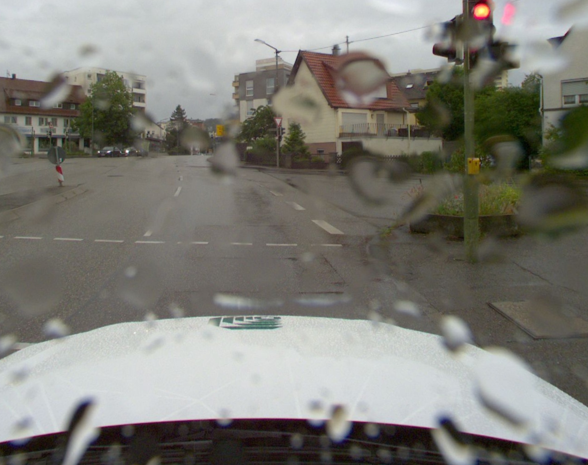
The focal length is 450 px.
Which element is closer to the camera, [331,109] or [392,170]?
[392,170]

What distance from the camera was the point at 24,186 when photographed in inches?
522

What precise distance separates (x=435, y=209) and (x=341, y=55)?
32.0 m

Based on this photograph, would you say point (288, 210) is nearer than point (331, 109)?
Yes

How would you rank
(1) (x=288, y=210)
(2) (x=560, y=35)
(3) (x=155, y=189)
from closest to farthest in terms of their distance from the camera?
(1) (x=288, y=210)
(3) (x=155, y=189)
(2) (x=560, y=35)

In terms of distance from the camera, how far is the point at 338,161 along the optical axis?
32.8m

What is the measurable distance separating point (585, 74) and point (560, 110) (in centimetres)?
197

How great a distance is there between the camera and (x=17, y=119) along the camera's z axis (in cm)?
6451

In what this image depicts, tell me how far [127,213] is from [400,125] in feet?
98.3

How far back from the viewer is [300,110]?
35667mm

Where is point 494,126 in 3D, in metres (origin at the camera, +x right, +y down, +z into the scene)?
(12.71, -6.82, 29.83)

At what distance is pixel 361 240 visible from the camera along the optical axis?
7501mm

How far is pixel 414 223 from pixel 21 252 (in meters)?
6.07

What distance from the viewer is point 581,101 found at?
23.8 m

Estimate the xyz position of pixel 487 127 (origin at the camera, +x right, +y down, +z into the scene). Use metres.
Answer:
(12.35, -6.86, 30.05)

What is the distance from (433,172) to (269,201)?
17.5ft

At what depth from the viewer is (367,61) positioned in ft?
124

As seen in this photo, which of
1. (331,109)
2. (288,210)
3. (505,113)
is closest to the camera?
(288,210)

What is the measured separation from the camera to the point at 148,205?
11.1 m

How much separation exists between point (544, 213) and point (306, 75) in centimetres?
2925

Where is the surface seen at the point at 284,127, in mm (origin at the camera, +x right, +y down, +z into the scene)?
(-932, -8910, 38000)

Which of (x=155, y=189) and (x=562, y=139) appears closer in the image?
(x=155, y=189)

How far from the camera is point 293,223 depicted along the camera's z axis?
9.15m
